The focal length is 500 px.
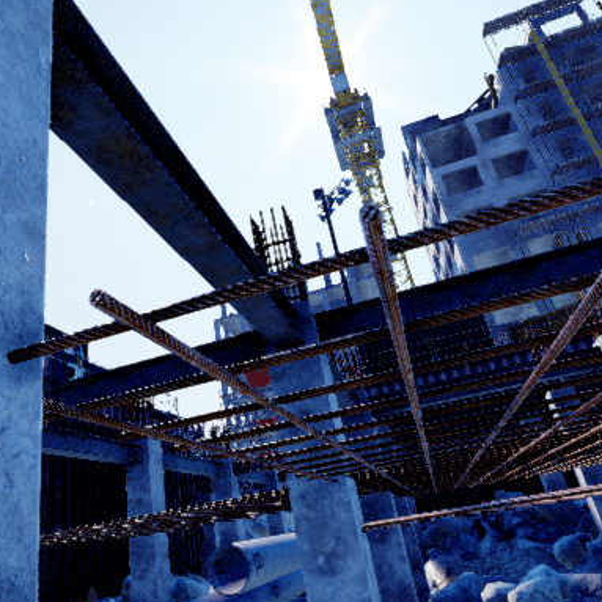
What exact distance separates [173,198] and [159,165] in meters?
0.30

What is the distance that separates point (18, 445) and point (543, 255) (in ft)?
18.5

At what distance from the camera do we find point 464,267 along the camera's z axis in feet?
134

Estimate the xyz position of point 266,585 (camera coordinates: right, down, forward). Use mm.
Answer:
(-689, 5389, 9409)

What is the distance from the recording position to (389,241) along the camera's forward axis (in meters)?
0.93

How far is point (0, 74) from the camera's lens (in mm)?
1301

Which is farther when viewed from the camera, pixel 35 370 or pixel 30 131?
pixel 30 131

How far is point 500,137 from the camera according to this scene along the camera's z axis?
4402cm

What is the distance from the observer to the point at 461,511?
16.7 feet

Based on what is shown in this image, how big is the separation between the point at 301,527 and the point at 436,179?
42435 mm

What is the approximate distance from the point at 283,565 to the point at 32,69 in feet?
29.7

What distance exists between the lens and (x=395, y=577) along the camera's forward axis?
357 inches

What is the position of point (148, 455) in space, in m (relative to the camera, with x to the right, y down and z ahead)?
(-3.47, 3.47, 10.99)

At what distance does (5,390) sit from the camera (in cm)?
102

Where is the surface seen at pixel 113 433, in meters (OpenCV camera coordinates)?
(-6.93, 4.86, 17.83)

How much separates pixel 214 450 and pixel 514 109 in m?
49.1

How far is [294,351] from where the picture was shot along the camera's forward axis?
1.39m

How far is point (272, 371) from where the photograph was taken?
5696 mm

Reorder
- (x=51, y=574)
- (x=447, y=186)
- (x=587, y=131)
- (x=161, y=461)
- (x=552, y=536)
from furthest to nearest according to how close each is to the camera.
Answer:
(x=447, y=186) > (x=587, y=131) > (x=552, y=536) > (x=51, y=574) > (x=161, y=461)

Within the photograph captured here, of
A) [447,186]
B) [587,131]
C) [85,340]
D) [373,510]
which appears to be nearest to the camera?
[85,340]

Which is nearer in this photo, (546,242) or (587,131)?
(587,131)

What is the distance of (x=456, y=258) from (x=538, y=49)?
18.2 metres

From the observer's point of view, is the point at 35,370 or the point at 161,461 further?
the point at 161,461
